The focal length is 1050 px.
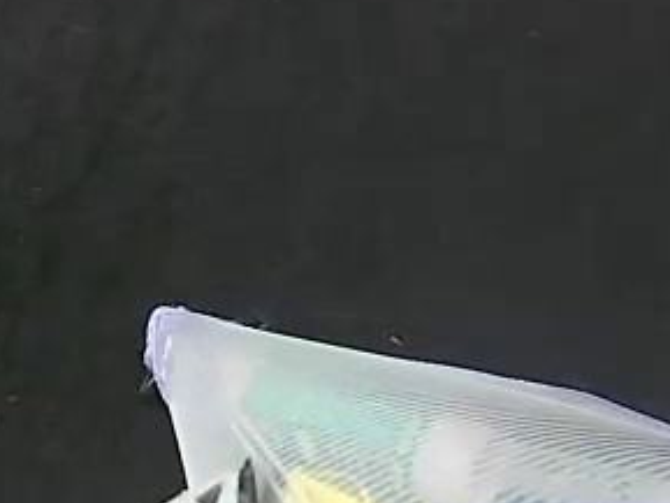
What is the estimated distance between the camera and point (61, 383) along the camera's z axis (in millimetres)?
285

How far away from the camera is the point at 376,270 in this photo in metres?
0.315

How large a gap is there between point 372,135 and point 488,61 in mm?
49

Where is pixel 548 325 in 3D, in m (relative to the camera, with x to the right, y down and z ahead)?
(0.065, 0.023, 0.320)

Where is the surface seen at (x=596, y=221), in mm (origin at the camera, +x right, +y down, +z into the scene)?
(84, -10, 335)

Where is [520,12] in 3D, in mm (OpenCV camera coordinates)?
(61, -79, 354)

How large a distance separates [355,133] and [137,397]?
0.344 feet

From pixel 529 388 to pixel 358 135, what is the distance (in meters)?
0.093

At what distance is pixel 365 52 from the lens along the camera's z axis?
1.106 feet

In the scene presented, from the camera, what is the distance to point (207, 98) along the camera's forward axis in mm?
321

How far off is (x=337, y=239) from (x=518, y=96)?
0.263 feet

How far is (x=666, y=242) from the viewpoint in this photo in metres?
0.338

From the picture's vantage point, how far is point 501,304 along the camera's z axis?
31.9 centimetres

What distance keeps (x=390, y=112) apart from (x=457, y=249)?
48 mm

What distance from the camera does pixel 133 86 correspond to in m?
0.317

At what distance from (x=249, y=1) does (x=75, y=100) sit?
0.063 m

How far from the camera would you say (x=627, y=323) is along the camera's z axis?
0.326 meters

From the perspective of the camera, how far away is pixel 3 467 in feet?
0.900
